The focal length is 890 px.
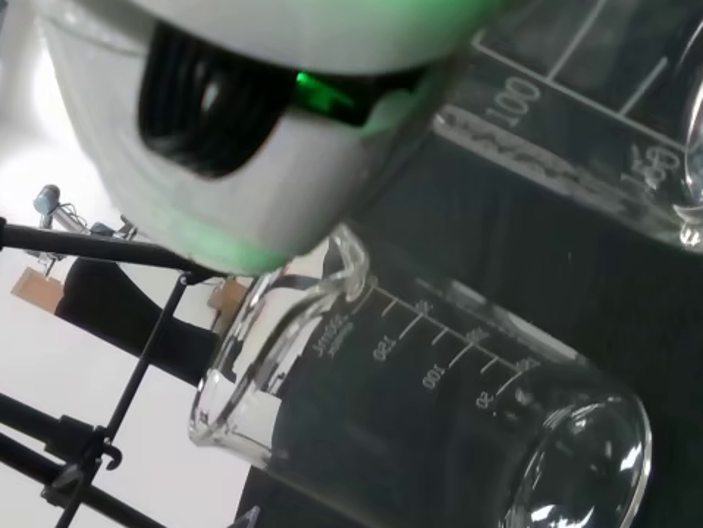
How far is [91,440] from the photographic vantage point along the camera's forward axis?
717 mm

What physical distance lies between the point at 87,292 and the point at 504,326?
2.861 m

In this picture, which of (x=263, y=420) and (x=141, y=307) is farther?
(x=141, y=307)

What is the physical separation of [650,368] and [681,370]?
0.040 ft

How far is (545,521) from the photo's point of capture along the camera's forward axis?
0.240 metres

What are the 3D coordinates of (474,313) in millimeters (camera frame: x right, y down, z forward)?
(33, 13, 239)

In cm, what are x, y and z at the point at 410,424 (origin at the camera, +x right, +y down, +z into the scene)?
(1.5, 4.2, 23.6)

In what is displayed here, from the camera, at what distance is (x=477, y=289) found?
37.2cm

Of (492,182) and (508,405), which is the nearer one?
(508,405)

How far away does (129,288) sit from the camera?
3021 millimetres

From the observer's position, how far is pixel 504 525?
25.0 centimetres

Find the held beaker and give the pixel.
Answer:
[639,93]

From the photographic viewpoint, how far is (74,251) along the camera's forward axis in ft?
2.298

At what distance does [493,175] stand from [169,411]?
2.068 m

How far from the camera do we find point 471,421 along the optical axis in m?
0.248

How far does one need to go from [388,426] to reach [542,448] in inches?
2.02

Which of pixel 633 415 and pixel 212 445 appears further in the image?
pixel 633 415

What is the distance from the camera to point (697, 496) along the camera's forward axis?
19.7 centimetres
